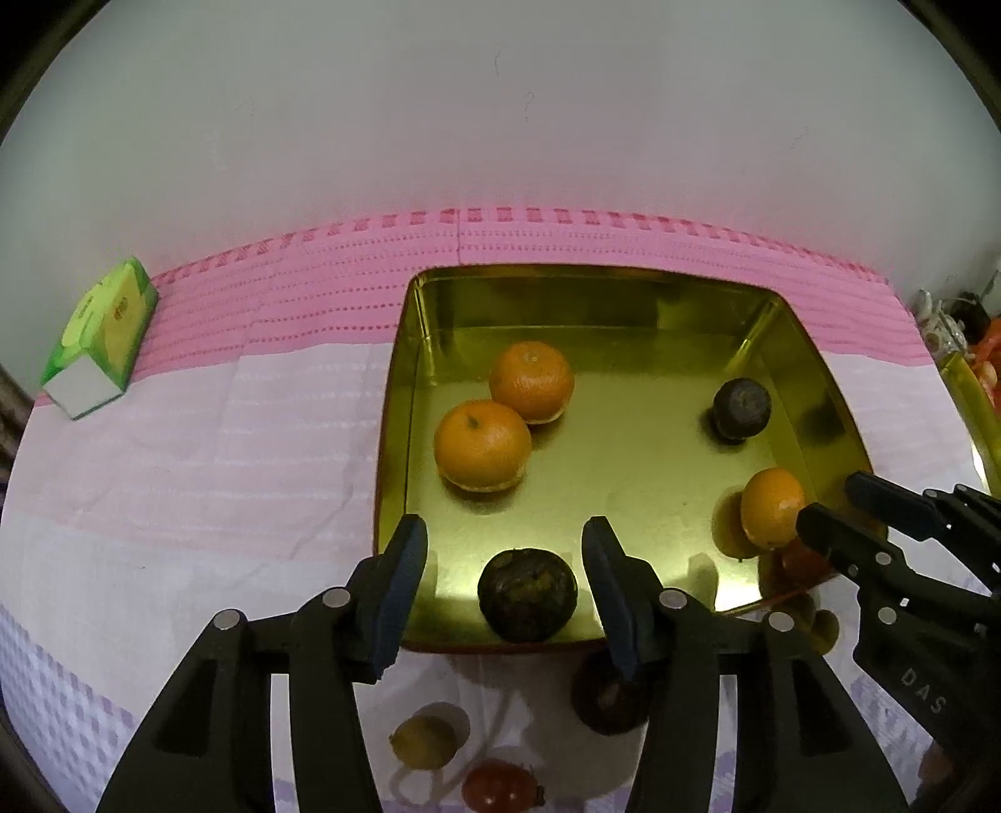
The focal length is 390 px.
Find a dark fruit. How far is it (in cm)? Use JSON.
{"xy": [526, 591], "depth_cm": 12.9}
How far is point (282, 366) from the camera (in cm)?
21.7
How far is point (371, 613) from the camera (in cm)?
7.1
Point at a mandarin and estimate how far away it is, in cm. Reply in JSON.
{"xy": [481, 441], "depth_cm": 15.6}
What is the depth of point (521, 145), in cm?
25.8
